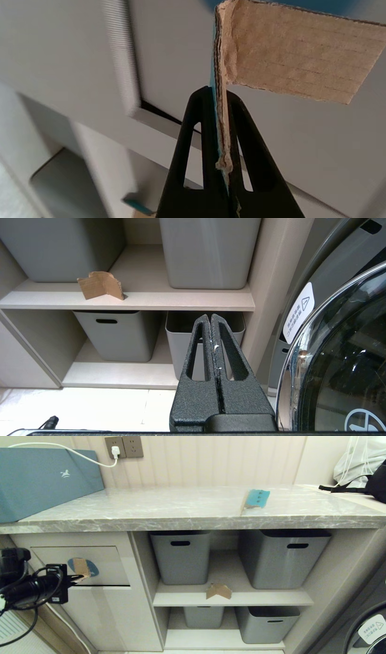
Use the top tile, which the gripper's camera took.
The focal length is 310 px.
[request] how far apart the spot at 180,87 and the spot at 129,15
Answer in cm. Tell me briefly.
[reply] 6.3 centimeters
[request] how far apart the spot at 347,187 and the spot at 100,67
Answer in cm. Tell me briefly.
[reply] 20.0 centimeters
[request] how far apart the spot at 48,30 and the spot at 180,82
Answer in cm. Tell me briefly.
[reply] 11.7 centimeters
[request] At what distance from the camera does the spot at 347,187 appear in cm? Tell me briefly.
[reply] Its depth is about 19.2 centimeters.
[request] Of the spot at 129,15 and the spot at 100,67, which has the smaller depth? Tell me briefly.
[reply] The spot at 129,15 is the nearer one.
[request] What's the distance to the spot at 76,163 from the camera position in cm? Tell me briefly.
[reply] That's 89.3 centimeters.
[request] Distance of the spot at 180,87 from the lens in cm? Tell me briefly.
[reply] I'd say 23.2 centimeters.
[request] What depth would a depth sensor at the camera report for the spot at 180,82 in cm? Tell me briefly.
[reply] Maybe 22.7 centimeters.
